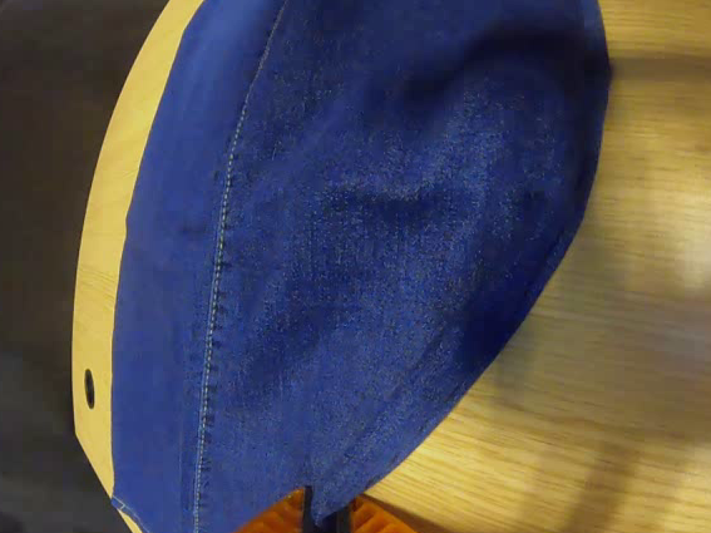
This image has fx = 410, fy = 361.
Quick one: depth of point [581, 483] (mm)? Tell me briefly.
The range from the camera to point [581, 483] is 84 millimetres.

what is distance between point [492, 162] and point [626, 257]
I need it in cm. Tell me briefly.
As the crow flies, point [492, 162] to point [626, 257] is 5.1 centimetres.

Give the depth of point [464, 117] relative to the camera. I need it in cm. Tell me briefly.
The camera is separated from point [464, 117] by 12.3 centimetres.

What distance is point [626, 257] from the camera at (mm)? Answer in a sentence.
From the viewpoint of this photo, point [626, 257] is 92 millimetres away.

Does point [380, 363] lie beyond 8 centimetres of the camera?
Yes.

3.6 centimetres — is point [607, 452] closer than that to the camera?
No.

